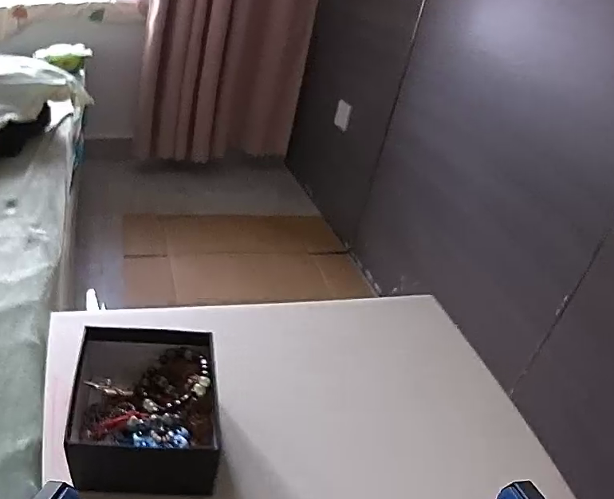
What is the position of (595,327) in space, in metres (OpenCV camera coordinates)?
(0.479, 0.108, 0.706)

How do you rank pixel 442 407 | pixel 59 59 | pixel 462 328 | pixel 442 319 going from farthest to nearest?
pixel 59 59
pixel 462 328
pixel 442 319
pixel 442 407

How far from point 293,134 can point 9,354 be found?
5.522 feet

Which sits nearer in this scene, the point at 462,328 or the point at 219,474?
the point at 219,474

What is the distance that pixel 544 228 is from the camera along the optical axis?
0.82m

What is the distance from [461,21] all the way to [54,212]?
3.074 ft

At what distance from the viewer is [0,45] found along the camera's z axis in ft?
4.55

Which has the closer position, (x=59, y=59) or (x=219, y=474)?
(x=219, y=474)

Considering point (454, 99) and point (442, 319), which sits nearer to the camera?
point (442, 319)

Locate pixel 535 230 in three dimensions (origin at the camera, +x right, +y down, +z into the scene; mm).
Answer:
(423, -49, 845)

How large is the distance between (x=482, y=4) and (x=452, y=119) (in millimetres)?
285

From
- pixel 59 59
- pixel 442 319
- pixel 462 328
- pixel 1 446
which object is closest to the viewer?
pixel 1 446

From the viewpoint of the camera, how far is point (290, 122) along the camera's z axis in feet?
6.13

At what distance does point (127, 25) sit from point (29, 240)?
130.9cm

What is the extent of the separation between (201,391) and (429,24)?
43.98 inches

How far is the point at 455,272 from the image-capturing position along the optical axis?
105.5 centimetres

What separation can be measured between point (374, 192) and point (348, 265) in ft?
0.78

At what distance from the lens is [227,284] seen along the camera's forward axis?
1268 mm

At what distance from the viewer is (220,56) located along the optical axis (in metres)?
1.59

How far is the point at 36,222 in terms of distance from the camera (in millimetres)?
581

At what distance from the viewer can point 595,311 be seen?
70.9 centimetres

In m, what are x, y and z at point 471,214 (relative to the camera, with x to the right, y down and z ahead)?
(0.351, -0.085, 1.013)

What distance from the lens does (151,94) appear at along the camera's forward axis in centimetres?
160.1
